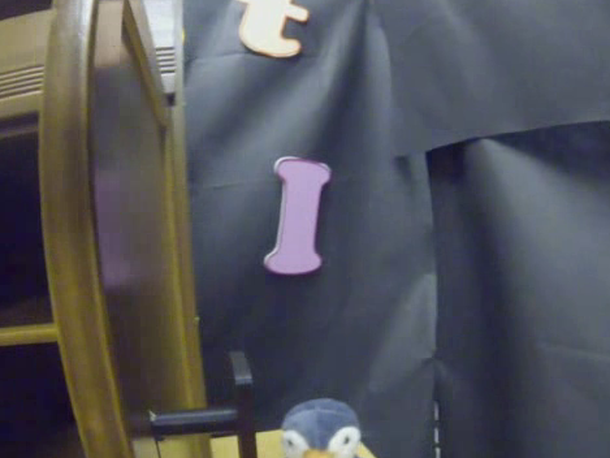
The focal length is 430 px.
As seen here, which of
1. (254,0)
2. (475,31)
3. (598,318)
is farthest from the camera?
(254,0)

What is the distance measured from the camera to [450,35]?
0.752m

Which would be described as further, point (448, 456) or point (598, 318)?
point (448, 456)

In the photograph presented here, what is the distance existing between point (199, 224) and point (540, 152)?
62.6cm

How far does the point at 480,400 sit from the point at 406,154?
601 millimetres

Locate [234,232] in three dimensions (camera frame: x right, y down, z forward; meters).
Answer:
(-0.134, 0.006, 0.795)

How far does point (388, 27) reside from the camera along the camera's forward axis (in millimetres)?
1017

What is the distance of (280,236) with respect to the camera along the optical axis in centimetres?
78.7

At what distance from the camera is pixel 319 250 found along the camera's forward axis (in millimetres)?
832

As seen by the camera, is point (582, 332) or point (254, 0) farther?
point (254, 0)

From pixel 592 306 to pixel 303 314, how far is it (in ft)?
1.736

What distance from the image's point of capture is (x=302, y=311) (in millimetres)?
796

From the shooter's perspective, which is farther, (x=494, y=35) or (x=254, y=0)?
(x=254, y=0)

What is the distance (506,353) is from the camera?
2.034ft

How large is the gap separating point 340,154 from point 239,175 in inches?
9.67

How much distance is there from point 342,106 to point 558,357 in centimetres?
76.4

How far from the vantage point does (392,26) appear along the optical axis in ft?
3.285

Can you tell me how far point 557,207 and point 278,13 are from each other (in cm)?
84.2

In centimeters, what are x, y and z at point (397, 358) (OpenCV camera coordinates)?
(20.2, 29.9, 82.5)

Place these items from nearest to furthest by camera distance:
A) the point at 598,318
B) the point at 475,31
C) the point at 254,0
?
the point at 598,318 → the point at 475,31 → the point at 254,0

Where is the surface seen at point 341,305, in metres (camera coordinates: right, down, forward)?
(0.075, 0.171, 0.823)

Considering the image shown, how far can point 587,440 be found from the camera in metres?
0.448

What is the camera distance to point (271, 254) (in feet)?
2.561
